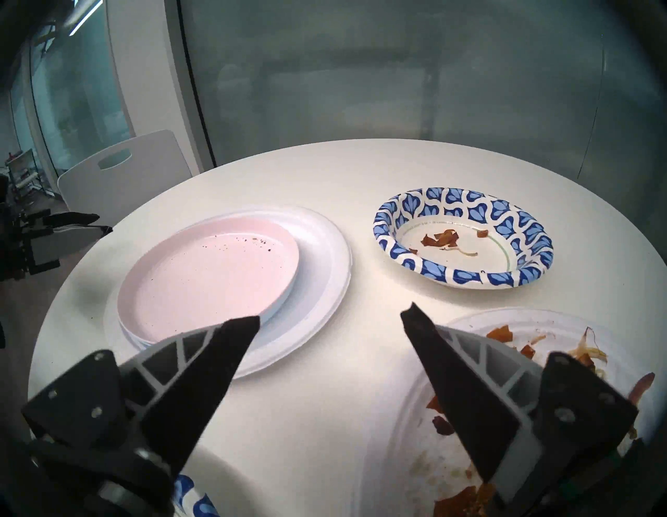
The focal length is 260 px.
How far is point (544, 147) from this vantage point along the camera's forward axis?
58.3 centimetres

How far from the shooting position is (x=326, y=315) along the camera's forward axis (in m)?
0.203

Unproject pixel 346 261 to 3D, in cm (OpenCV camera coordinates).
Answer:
(1.6, 0.9, 25.1)

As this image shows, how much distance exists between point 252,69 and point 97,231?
2.773 feet

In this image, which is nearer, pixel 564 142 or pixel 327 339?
pixel 327 339

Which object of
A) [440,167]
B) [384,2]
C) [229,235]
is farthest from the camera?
[384,2]

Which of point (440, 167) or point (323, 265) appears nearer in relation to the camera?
point (323, 265)

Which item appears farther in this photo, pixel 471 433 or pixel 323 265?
pixel 323 265

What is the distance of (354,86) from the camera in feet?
2.351

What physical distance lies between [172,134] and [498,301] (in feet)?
3.594

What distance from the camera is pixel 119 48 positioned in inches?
34.12

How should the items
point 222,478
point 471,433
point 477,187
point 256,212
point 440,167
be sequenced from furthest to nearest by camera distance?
point 440,167
point 477,187
point 256,212
point 222,478
point 471,433

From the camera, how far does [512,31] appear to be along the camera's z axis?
458 mm

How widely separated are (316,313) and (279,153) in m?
0.520

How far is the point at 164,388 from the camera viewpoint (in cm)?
6.1

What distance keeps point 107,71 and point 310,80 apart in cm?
148.2

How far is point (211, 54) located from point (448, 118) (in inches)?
34.05

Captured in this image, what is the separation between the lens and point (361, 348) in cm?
19.9

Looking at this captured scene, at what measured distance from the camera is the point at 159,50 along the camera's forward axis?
80.3 cm

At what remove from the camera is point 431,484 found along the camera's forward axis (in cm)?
12.0

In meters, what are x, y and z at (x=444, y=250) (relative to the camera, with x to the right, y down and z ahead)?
(0.132, -0.003, 0.286)

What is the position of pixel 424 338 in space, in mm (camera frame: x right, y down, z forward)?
(36, 32, 93)

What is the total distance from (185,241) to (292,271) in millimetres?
159
